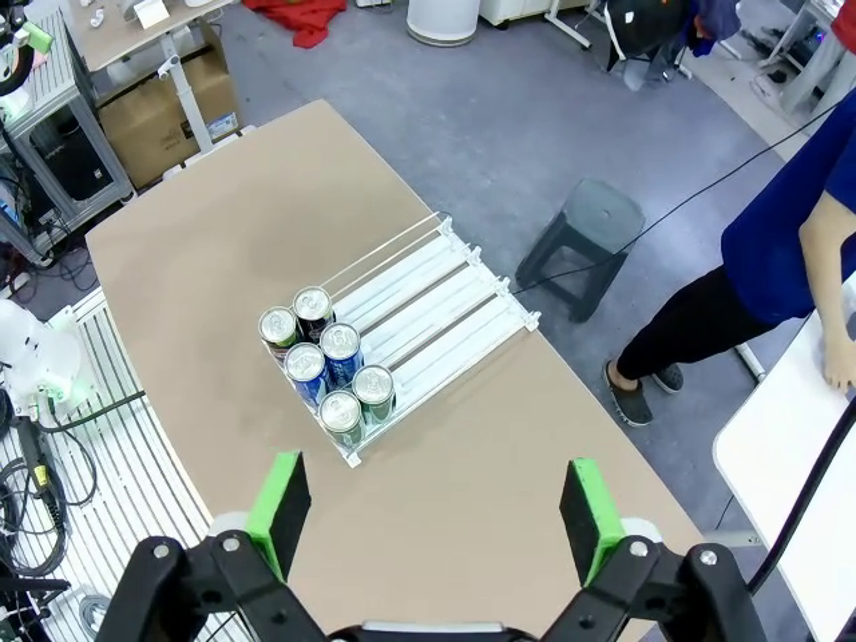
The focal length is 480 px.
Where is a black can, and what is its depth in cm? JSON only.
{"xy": [313, 304], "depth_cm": 64.1}
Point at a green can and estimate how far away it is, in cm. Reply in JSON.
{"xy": [340, 413], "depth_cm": 57.2}
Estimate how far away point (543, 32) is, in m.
2.507
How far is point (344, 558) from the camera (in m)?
0.634
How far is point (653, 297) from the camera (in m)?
1.895
